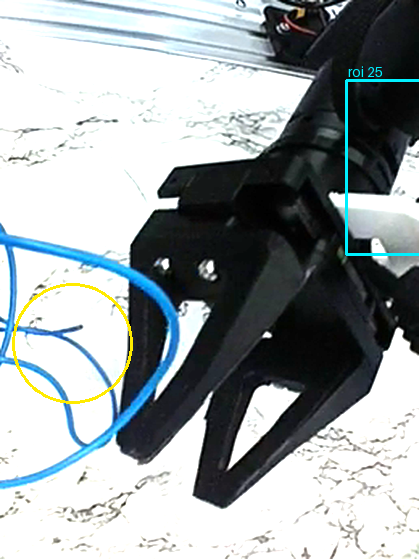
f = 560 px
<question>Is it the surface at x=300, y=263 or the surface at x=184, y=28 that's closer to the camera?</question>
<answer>the surface at x=300, y=263</answer>
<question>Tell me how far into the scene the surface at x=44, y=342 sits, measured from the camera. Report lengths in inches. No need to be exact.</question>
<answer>11 inches</answer>
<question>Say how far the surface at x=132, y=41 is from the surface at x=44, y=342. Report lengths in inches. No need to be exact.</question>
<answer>10 inches</answer>
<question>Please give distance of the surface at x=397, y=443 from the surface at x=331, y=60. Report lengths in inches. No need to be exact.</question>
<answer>11 inches</answer>
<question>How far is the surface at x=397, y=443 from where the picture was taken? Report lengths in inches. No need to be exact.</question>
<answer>15 inches</answer>
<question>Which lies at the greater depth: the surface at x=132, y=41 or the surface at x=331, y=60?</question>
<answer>the surface at x=132, y=41</answer>
